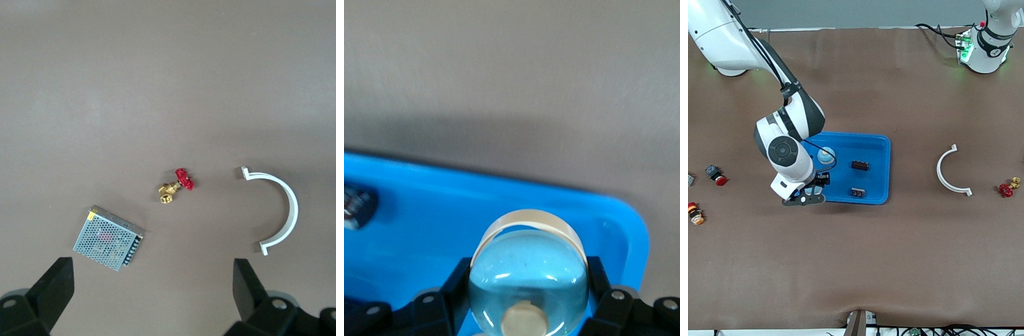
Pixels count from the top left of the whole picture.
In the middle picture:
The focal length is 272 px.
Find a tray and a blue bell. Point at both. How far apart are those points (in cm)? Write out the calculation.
Tray: pixel (630, 238), depth ≈ 18.0 cm
Blue bell: pixel (528, 277), depth ≈ 10.8 cm
Gap in the image plane ≈ 6.3 cm
Depth gap = 18.0 - 10.8 = 7.2 cm
Straight-line distance = √(gap in the image plane² + depth gap²) = √(6.3² + 7.2²) = 9.6 cm
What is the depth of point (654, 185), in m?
0.21
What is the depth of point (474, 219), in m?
0.21
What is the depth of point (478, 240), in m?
0.22
